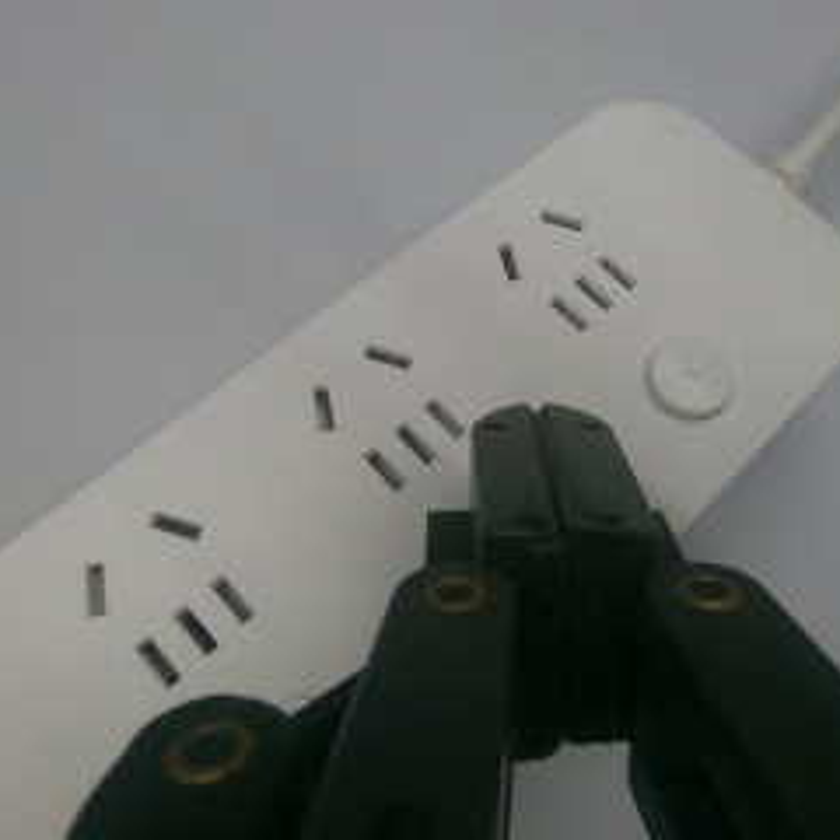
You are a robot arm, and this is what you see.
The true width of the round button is 1.4 cm.
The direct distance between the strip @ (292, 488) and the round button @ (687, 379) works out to 6.6 cm.
